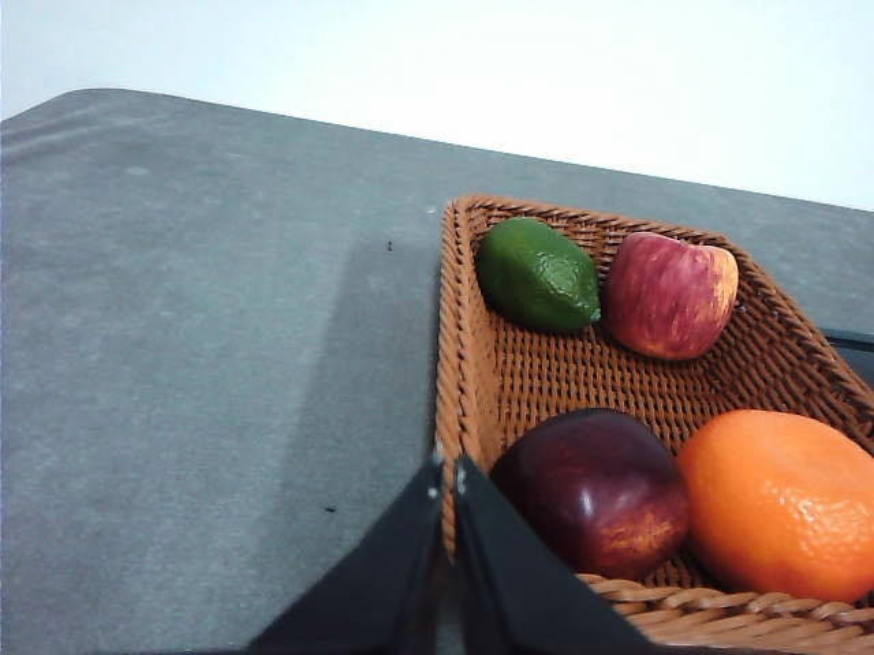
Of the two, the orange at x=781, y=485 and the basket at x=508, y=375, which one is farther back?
basket
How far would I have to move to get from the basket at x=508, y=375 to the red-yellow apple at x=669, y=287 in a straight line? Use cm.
10
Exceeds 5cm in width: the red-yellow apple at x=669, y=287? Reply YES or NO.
YES
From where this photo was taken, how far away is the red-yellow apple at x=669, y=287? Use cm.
33
